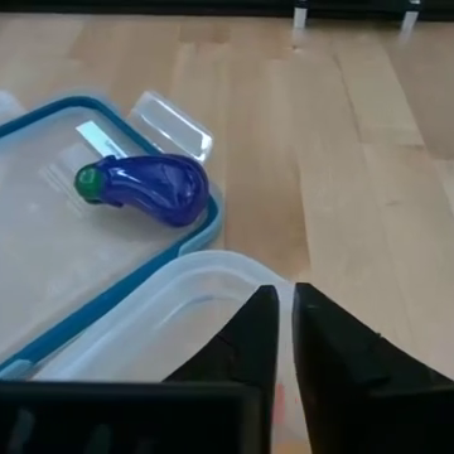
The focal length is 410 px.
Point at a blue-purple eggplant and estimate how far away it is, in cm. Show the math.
Position in the image: (150, 191)
Endpoints: (88, 165), (208, 200)
Size in pixels = sqrt((208 - 88)^2 + (200 - 165)^2) = 125 px
True size: about 6.7 cm
Depth = focal length * true size / size in pixels = 410 * 6.7 / 125 = 22.0 cm
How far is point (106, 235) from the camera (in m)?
0.228
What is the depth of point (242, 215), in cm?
24.4
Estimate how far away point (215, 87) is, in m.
0.325
